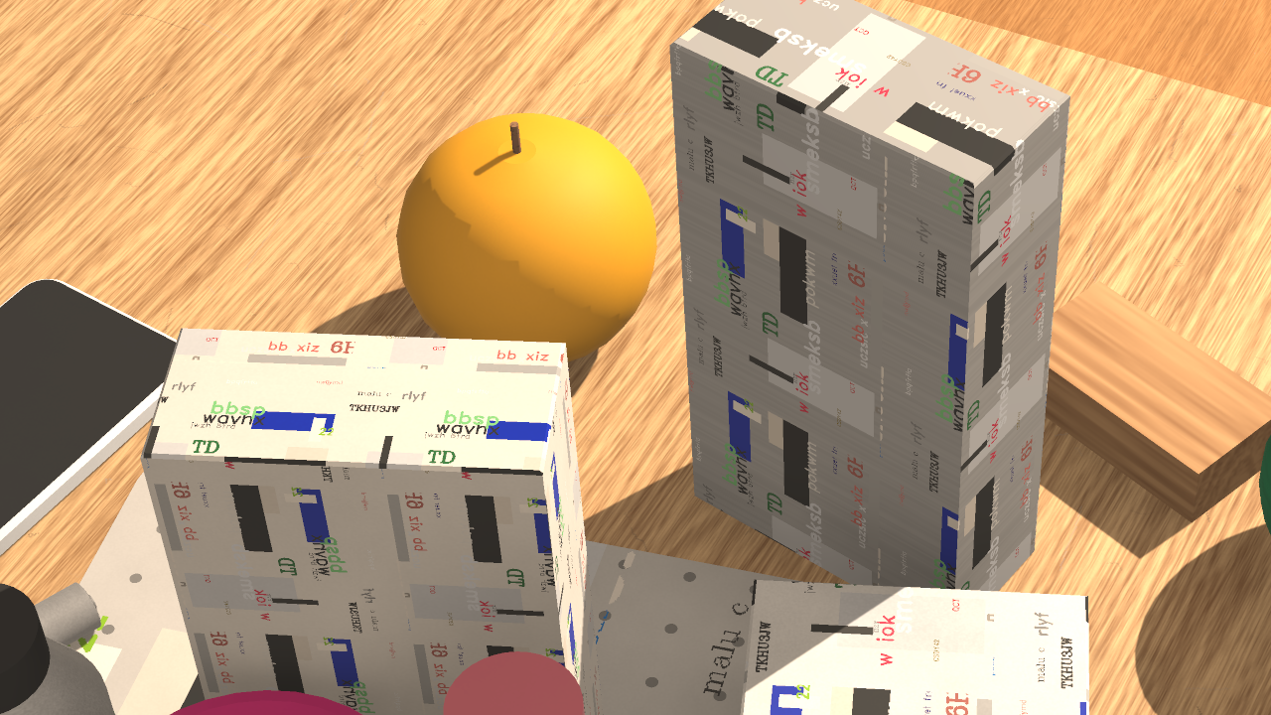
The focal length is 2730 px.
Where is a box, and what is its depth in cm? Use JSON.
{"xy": [867, 288], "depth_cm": 67.9}
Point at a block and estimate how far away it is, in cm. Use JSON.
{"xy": [1153, 402], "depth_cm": 78.0}
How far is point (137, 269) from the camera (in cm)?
87.2
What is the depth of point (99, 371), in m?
0.829
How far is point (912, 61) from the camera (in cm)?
66.2
